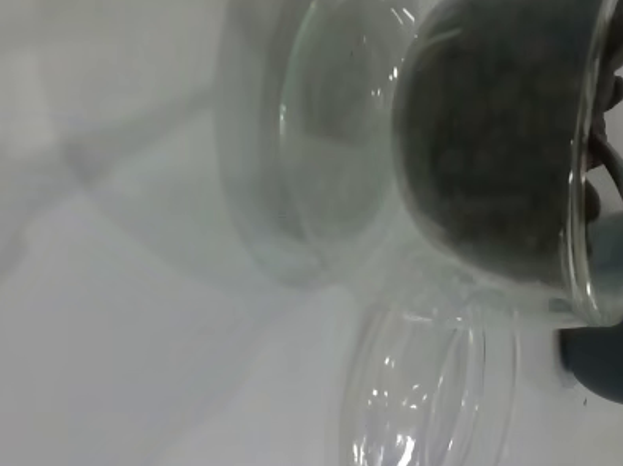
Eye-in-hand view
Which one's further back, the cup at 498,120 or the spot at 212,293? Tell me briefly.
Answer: Probably the spot at 212,293.
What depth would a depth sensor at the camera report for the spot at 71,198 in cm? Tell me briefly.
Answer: Somewhere near 19.2 cm.
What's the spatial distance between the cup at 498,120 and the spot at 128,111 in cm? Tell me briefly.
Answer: Around 7.7 cm, point to point.
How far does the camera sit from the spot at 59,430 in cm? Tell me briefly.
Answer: Estimated at 20.0 cm.
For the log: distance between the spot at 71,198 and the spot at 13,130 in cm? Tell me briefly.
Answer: Somewhere around 1.9 cm.
